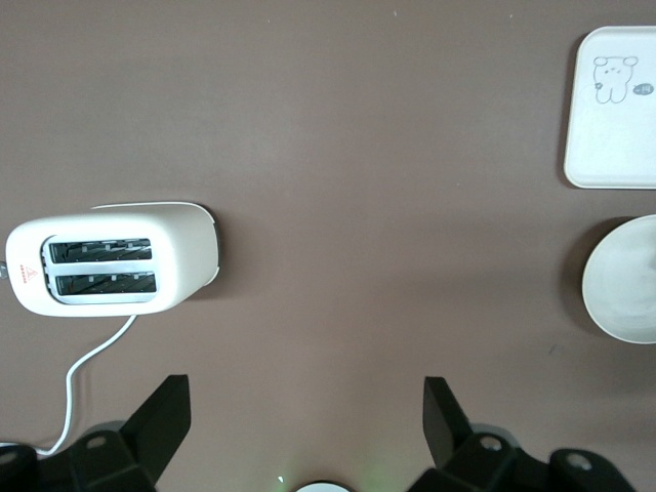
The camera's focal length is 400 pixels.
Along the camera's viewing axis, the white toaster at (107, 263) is 50.2 centimetres out.
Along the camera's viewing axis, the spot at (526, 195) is 60.2 centimetres out.
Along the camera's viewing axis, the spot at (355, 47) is 57.2 centimetres out.
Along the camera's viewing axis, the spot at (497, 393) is 66.2 centimetres out.
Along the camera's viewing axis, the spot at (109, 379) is 68.1 centimetres out.
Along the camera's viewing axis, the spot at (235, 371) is 67.0 centimetres out.
